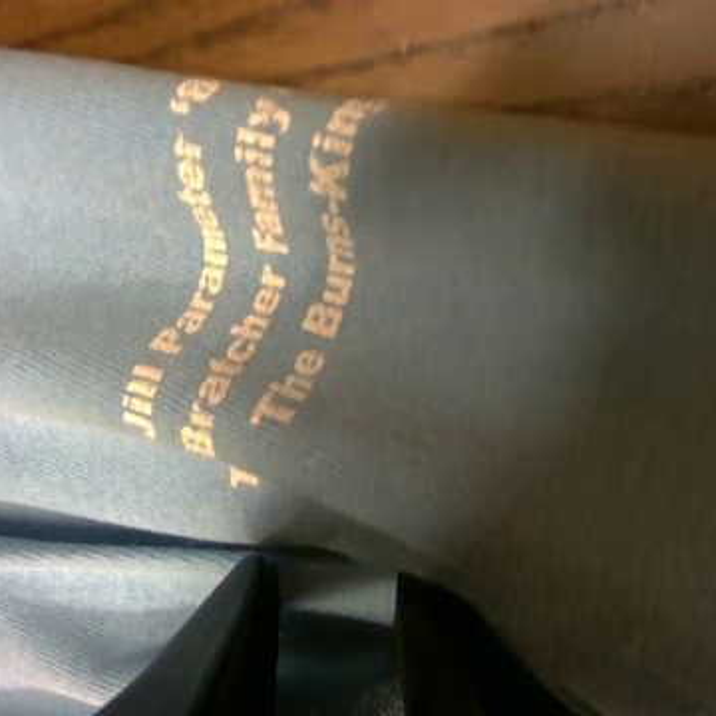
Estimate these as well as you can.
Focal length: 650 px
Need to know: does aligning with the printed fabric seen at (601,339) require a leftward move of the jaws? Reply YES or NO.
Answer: NO
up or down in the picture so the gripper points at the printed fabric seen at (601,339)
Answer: up
